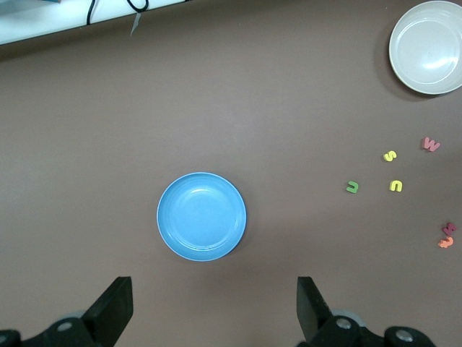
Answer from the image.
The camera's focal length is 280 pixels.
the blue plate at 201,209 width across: 197 millimetres
